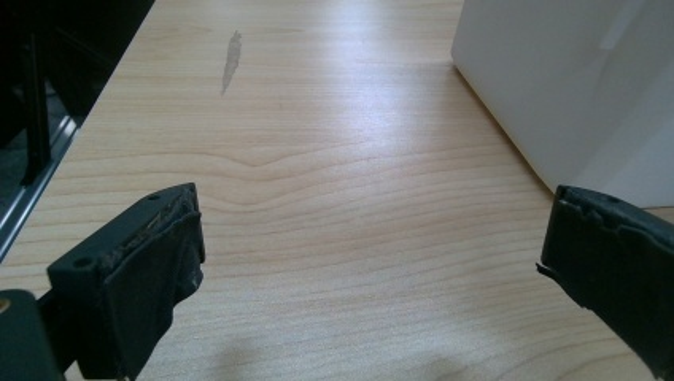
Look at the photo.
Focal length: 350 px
the point at column 650, row 305 z distance from camera:
2.6 inches
sensor-to-storage box near column 573, row 88 distance:
5.9 inches
the point at column 102, row 42 ↔ the storage box near column 573, row 88 distance:
42.7 inches
